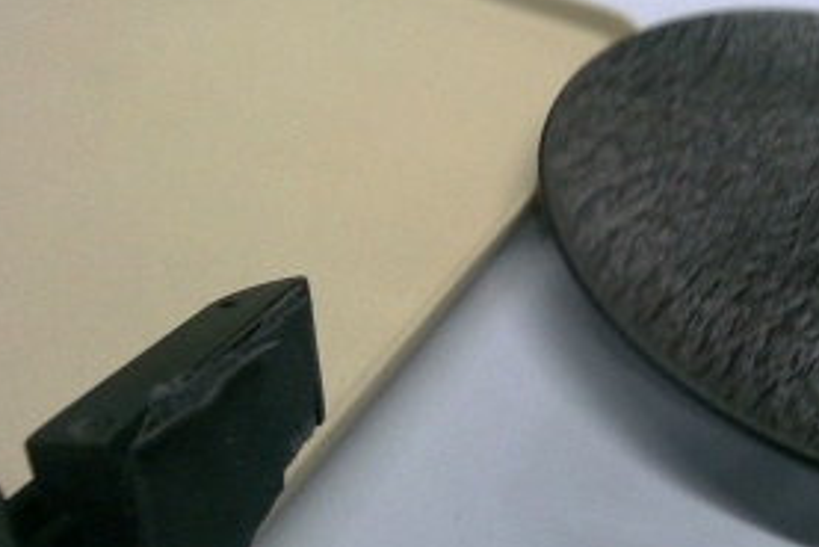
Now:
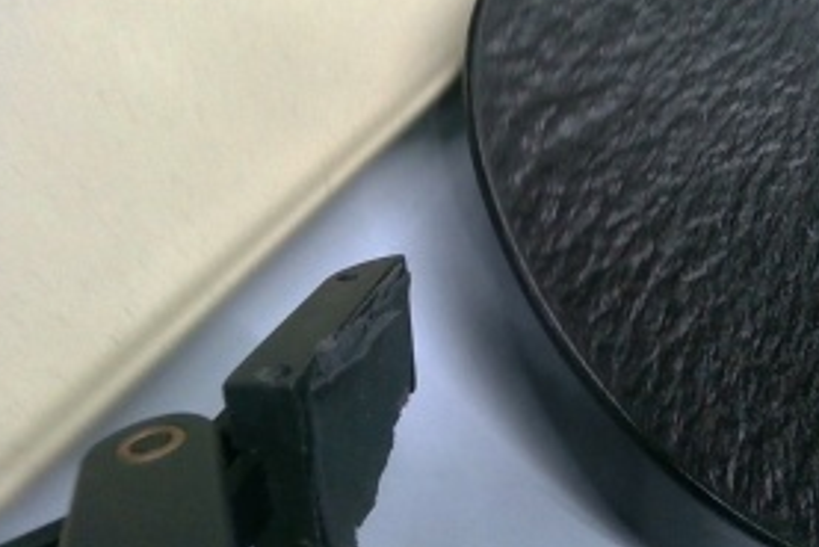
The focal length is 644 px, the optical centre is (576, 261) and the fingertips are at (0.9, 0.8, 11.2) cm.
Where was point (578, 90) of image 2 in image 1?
[633, 177]
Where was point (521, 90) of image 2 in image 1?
[588, 185]
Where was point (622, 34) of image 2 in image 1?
[665, 131]
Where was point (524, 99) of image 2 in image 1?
[591, 190]
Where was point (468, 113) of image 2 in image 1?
[546, 209]
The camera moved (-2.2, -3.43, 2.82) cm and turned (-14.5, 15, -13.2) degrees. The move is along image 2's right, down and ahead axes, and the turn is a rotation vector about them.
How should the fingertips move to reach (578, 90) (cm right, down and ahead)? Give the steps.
Match in image 1: (633, 177)
Lens distortion: small
Without the rotation = (633, 177) rotated by (14.5, -15, 13.2) degrees = (501, -2)
Disparity in y = -2 - 90 = -92 px
Pixels from centre = -2 - 261 = -263 px
Depth = (focal length * move down - pixels from centre * move ahead) / disparity = (644 * (-3.43) - (-263) * 2.82) / (-92) = (-2208.92 - (-741.66)) / (-92) = -1467.26 / (-92) = 15.9 cm
Right of the camera = (x - centre x) * depth / focal length = (578 - 576) * 15.9 / 644 = 0.0 cm
Down from the camera = (y - centre y) * depth / focal length = (90 - 261) * 15.9 / 644 = -4.2 cm
Offset = (right, down, depth) - fingertips = (0.0, -4.2, 15.9) - (0.9, 0.8, 11.2) = (-0.9, -5.0, 4.7) cm
If I closed now, would that point be between the fingertips? no
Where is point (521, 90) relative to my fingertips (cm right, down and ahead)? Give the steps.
Match in image 1: (588, 185)
Lens distortion: small
Without the rotation = (588, 185) rotated by (14.5, -15, 13.2) degrees = (451, -8)
Disparity in y = -8 - 90 = -98 px
Pixels from centre = -8 - 261 = -269 px
Depth = (focal length * move down - pixels from centre * move ahead) / disparity = (644 * (-3.43) - (-269) * 2.82) / (-98) = (-2208.92 - (-758.58)) / (-98) = -1450.34 / (-98) = 14.8 cm
Right of the camera = (x - centre x) * depth / focal length = (521 - 576) * 14.8 / 644 = -1.3 cm
Down from the camera = (y - centre y) * depth / focal length = (90 - 261) * 14.8 / 644 = -3.9 cm
Offset = (right, down, depth) - fingertips = (-1.3, -3.9, 14.8) - (0.9, 0.8, 11.2) = (-2.2, -4.7, 3.6) cm
If I closed now, would that point be between the fingertips? no
